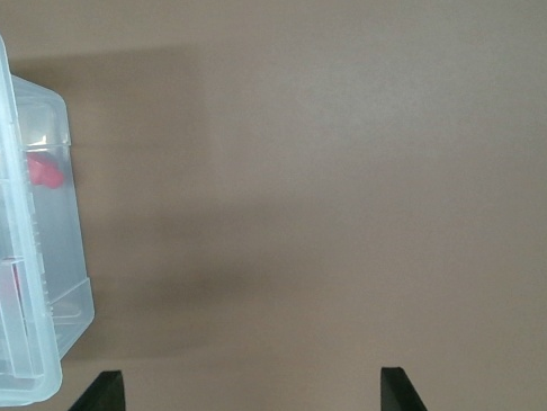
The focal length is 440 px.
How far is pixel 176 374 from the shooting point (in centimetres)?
64.5

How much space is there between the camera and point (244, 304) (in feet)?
2.04

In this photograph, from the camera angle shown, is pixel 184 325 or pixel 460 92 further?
pixel 184 325

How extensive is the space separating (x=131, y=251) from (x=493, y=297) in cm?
51.5

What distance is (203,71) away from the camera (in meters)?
0.58

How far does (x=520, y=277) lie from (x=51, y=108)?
0.67m

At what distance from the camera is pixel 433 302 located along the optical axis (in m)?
0.60

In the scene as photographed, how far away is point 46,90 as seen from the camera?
1.877 ft

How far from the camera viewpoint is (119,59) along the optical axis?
0.59 metres

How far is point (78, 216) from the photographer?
620 millimetres

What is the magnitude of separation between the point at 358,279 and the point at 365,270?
16 millimetres

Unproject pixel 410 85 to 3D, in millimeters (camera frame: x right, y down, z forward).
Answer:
(178, -156, 565)

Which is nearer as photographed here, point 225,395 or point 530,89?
point 530,89

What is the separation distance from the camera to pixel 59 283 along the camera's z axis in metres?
0.57

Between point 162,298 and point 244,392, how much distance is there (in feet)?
0.61

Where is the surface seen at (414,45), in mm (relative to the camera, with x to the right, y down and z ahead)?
(181, -205, 558)

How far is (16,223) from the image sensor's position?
0.44m

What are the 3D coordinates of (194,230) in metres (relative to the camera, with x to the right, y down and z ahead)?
(-0.111, 0.035, 0.612)

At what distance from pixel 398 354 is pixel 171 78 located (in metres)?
0.50

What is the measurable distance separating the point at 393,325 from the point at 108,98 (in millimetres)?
505
